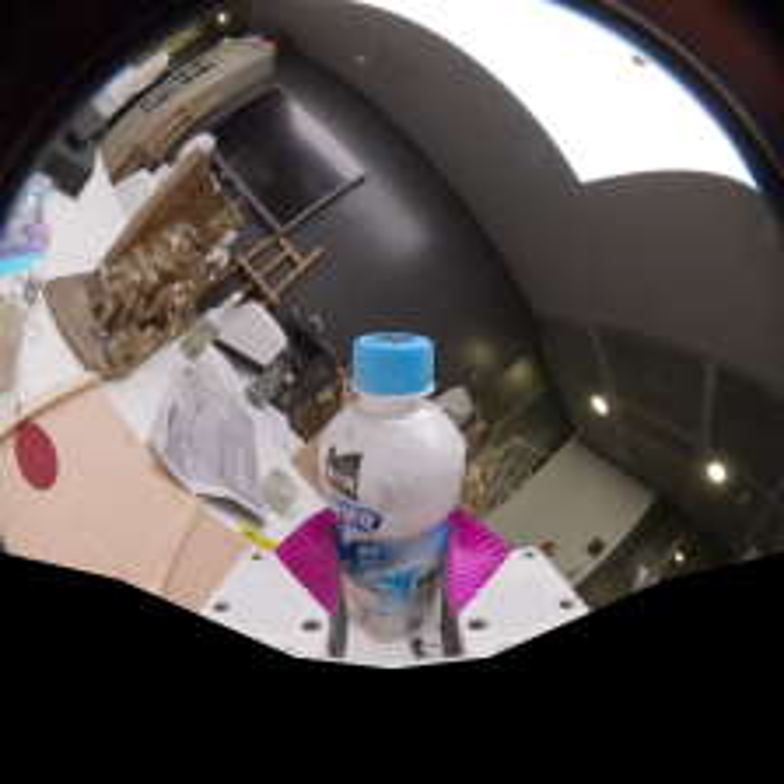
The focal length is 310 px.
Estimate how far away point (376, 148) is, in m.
2.074
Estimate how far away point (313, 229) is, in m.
2.175
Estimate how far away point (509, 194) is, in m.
1.877
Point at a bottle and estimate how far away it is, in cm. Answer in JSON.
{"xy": [393, 463], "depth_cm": 9.3}
